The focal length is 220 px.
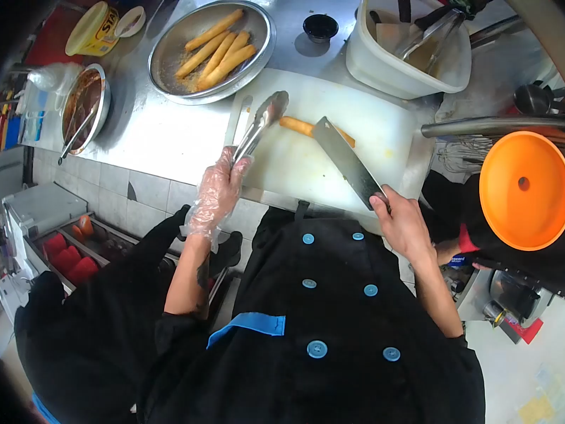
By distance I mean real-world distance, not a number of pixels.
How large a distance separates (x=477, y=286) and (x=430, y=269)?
1.142 m

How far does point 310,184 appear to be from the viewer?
0.444 m

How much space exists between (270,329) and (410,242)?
231 mm

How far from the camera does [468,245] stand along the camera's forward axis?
42.5 centimetres

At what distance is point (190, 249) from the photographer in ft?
1.154

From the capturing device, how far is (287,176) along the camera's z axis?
0.440 metres

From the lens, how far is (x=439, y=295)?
0.266 metres

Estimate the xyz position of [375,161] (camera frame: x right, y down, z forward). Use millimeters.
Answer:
(196, -111, 427)

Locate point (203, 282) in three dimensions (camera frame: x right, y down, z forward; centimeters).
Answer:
(-14.6, 12.5, 36.2)

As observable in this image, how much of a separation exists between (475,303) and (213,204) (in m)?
1.500

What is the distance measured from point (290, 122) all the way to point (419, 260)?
0.332 m

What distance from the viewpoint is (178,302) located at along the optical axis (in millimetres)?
328

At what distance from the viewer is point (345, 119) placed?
0.407m

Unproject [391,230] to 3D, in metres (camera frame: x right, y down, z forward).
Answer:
(0.165, 0.027, 0.299)

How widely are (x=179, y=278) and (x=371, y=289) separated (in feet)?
1.038

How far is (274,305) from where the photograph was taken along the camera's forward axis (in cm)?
23.2

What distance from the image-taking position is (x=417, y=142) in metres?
0.409
